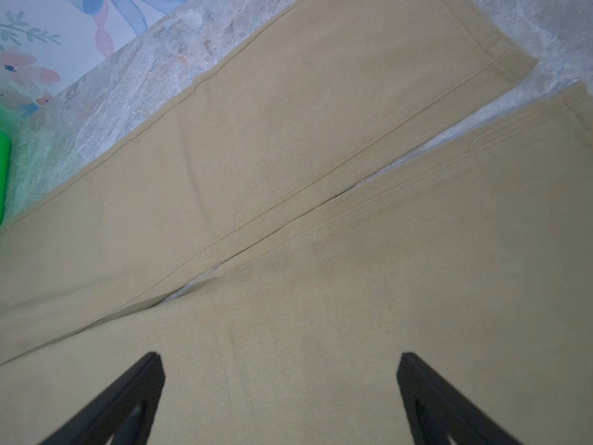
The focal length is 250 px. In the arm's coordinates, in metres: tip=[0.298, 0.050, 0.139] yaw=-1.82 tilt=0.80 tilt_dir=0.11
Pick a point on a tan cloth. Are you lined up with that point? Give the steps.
Tan cloth: at (353, 78)
Where the gripper would land if it went straight down: (338, 327)
Gap right in the picture ≈ 0.027 m
Gap up in the picture ≈ 0.223 m
Picture right, in the arm's axes = (cos(yaw), sin(yaw)) = (cos(-1.82), sin(-1.82)) = (-0.247, -0.969)
Picture up, in the arm's axes = (-sin(yaw), cos(yaw)) = (0.969, -0.247)
Move = gap right × picture right + gap up × picture up = 0.027 × (-0.247, -0.969) + 0.223 × (0.969, -0.247) = (0.209, -0.081) m
New position = tip + move = (0.298, 0.050) + (0.209, -0.081) = (0.507, -0.031) m
Distance to move = √(0.209² + (-0.081)²) = 0.224 m
Lined up (within 0.02 m)? 0.224 ≥ 0.02, so no
